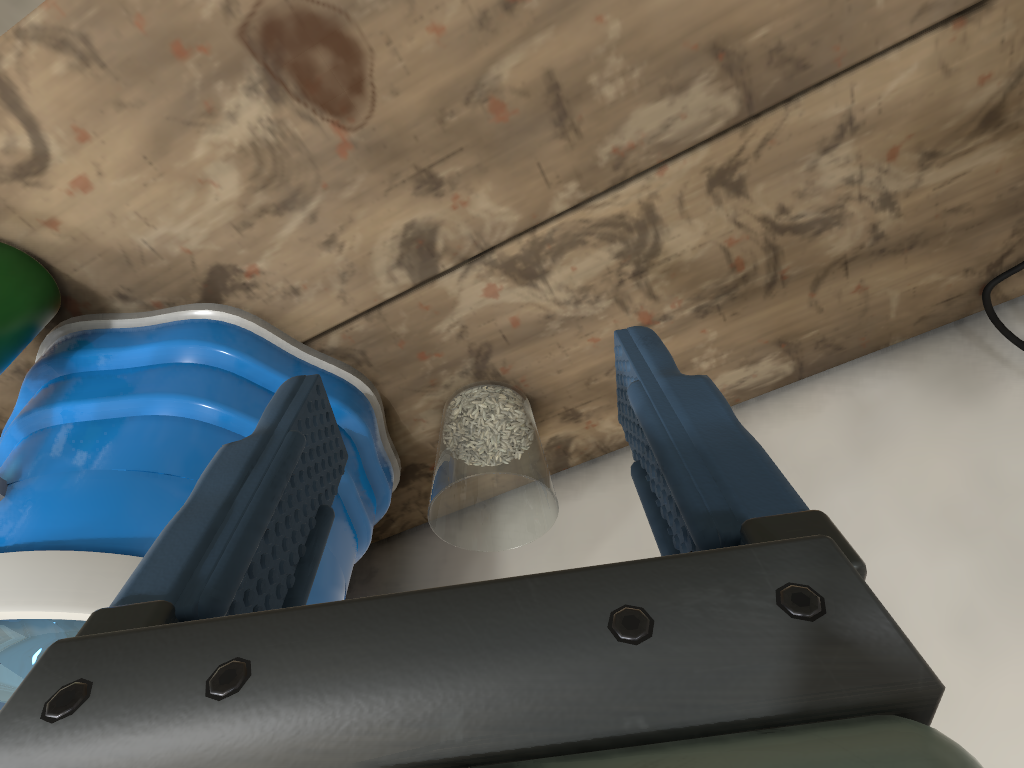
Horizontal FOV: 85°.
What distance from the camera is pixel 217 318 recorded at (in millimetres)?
457

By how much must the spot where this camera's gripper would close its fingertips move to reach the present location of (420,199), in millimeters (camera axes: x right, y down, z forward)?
(-59, -142, 266)

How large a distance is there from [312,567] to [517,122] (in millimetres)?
353

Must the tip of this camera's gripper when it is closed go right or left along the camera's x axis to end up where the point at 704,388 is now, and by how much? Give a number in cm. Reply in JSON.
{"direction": "right", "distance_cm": 5.0}

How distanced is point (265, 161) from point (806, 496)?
0.516 m

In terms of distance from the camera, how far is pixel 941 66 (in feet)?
1.268

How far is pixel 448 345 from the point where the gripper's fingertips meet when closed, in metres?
0.361

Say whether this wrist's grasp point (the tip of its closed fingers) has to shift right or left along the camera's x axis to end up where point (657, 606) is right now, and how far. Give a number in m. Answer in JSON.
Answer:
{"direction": "right", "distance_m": 0.026}

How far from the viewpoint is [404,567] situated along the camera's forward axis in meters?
0.655

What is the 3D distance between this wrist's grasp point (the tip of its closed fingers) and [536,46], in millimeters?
304

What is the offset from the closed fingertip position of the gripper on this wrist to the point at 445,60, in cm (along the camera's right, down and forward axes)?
(-3.3, -21.3, 20.8)

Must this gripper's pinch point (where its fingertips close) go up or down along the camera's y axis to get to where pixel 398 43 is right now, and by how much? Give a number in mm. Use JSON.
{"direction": "up", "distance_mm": 219}

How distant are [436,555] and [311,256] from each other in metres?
0.370

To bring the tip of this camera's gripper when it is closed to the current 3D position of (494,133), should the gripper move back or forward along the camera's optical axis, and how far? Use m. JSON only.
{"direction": "forward", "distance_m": 0.239}

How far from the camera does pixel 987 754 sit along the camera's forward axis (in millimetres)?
339

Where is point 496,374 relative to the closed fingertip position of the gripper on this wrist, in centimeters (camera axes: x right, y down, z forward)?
(-0.5, -1.2, 38.3)

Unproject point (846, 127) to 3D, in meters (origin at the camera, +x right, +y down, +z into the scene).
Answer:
(0.246, -0.189, 0.409)

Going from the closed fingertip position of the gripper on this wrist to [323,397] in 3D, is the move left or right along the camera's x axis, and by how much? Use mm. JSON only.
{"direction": "left", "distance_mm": 40}

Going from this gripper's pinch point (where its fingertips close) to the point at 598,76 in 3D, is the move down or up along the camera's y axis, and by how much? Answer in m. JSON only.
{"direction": "up", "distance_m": 0.210}

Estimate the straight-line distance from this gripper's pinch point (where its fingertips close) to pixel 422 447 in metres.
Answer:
0.454
